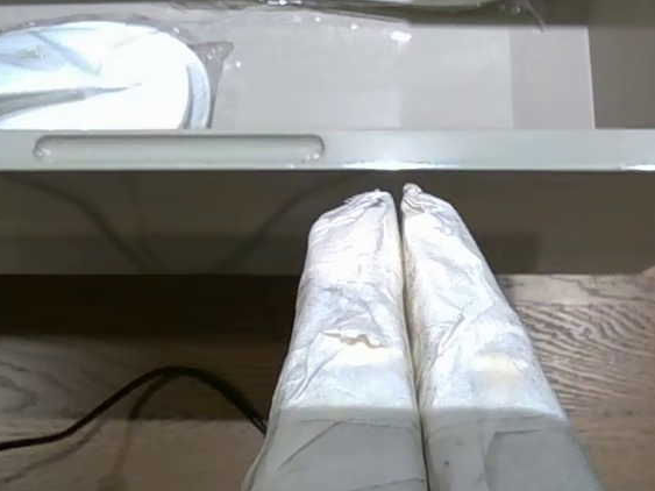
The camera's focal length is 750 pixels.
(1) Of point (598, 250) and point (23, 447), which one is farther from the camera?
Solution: Point (23, 447).
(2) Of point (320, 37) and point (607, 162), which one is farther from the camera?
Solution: Point (320, 37).
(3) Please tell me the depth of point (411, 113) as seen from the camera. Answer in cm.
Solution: Approximately 53 centimeters.
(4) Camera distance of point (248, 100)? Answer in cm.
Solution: Approximately 54 centimeters.
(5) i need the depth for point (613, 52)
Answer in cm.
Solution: Approximately 49 centimeters.
